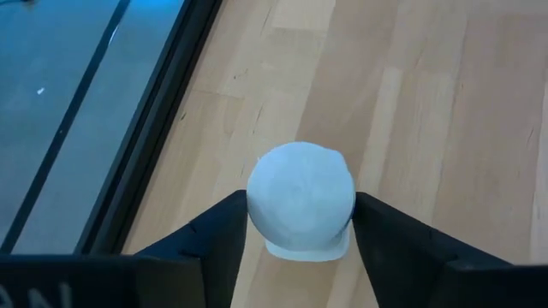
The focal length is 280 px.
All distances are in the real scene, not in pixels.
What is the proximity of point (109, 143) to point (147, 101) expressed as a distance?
1236 mm

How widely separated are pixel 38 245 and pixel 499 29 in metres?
1.605

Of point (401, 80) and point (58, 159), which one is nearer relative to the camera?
point (401, 80)

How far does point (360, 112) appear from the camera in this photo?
0.190m

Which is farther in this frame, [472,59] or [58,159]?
[58,159]

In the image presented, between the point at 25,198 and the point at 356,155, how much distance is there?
1672mm

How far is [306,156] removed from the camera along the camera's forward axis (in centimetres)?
10.2

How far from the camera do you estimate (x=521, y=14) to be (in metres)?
0.184

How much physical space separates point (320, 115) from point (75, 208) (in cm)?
136.7

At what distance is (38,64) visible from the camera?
1.570 metres

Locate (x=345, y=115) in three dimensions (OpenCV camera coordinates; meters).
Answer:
(0.048, -0.028, 0.192)

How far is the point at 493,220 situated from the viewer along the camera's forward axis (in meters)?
0.156

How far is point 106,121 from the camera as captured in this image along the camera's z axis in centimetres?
129.6

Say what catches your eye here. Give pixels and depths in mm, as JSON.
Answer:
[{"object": "white bottle", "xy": [300, 198], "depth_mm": 97}]

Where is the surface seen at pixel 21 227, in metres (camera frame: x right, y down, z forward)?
(-1.164, 0.323, 1.253)

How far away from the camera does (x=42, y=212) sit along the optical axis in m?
1.226

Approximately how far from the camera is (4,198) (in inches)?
52.61
